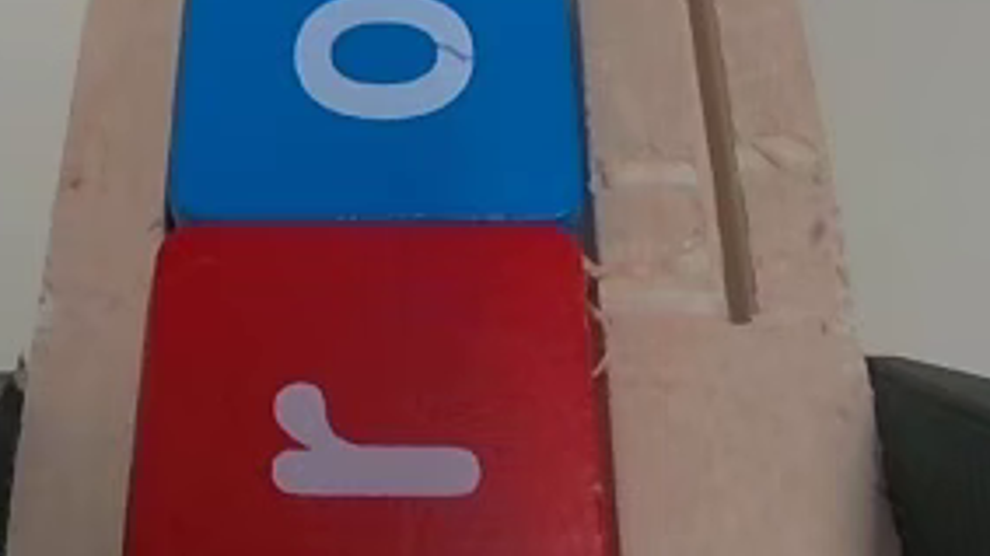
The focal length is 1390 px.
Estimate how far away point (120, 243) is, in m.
0.106
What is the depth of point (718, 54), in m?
0.114
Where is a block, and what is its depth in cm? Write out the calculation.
Position in the image: (369, 466)
Edges: (138, 449), (603, 449)
Apparent size = 603 − 138 = 465 px
True size ≈ 3.0 cm
Distance = focal length × true size ÷ apparent size = 1390 × 3.0 ÷ 465 = 9.0 cm
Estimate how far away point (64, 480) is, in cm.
9.3
